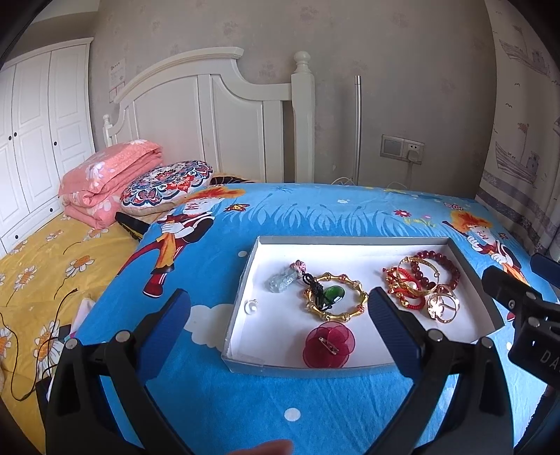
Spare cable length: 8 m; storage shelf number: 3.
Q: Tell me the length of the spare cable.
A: The spare cable is 8 m long.
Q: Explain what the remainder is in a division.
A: The remainder is the amount left over when one whole number doesn't divide evenly into another.
Q: Which is further off, the cloth-covered table at (280, 402) or the cushion at (164, 184)? Reply in plain English.
A: Ranking the cloth-covered table at (280, 402) and the cushion at (164, 184) by depth, the farther comes out as the cushion.
Q: Measure the folded quilt at (104, 178) to the surface at (426, 136), straight line. Reply in plain English.
A: A string stretched from the folded quilt at (104, 178) to the surface at (426, 136) would measure 52.1in.
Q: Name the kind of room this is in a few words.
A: A bedroom
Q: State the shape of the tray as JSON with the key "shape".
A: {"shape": "rectangular"}
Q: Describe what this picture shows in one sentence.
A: A robot gripper's dark fingers reach toward a white tray of beaded jewelry on a blue, cartoon-printed cloth, with a bed headboard, folded bedding and a white wardrobe behind.
Q: How much further away from here is the headboard at (196, 116) than the folded quilt at (104, 178)? Reply in plain English.
A: The headboard at (196, 116) is farther from the camera than the folded quilt at (104, 178) by 6.3in.
